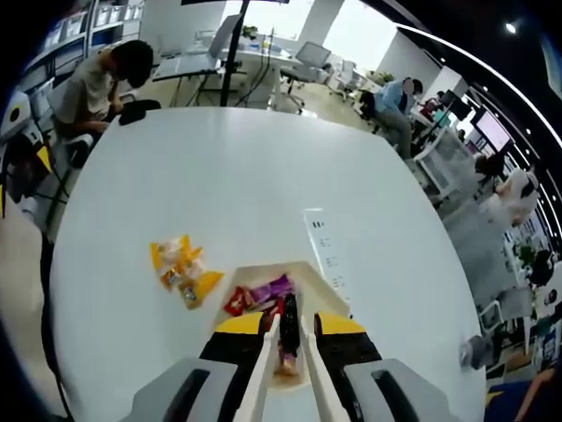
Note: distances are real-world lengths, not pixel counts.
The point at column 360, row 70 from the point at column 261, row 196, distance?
453.1 cm.

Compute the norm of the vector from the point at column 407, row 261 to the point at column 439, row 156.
155.2 cm.

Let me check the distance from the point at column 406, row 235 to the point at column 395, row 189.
18.7 cm.

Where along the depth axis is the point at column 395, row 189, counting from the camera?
59.0 cm.

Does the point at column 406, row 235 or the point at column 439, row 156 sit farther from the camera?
The point at column 439, row 156.

